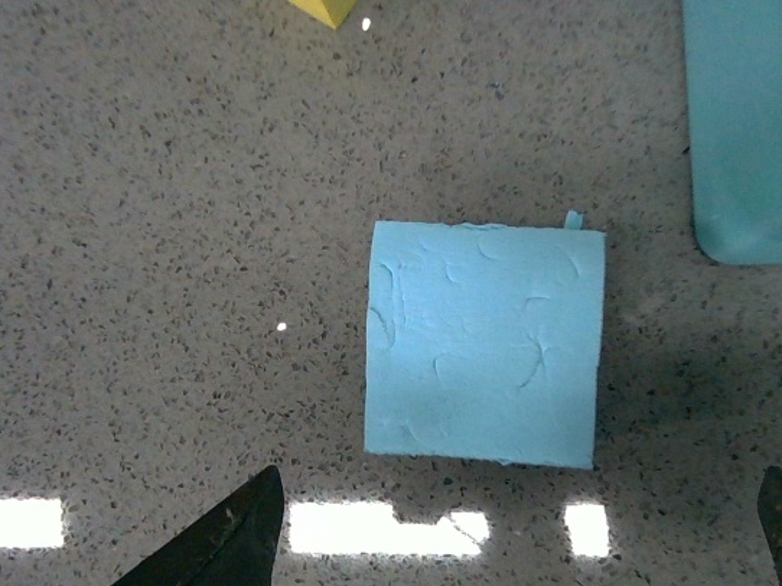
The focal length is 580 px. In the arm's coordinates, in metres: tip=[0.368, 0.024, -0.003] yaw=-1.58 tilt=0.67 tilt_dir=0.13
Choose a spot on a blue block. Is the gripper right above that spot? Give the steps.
Blue block: pixel (485, 321)
Spot straight below the gripper: (511, 469)
Error right in the image ≈ -0.006 m
Error up in the image ≈ 0.037 m
Image right, in the arm's axes = (cos(yaw), sin(yaw)) = (cos(-1.58), sin(-1.58)) = (-0.009, -1.000)
Image up, in the arm's axes = (-sin(yaw), cos(yaw)) = (1.000, -0.009)
Move = error right * image right + error up * image up = -0.006 * (-0.009, -1.000) + 0.037 * (1.000, -0.009) = (0.037, 0.006) m
Target = tip + move = (0.368, 0.024) + (0.037, 0.006) = (0.405, 0.030) m
Length of the move = sqrt(0.037^2 + 0.006^2) = 0.037 m
Lined up (within 0.02 m)? 0.037 >= 0.02, so no
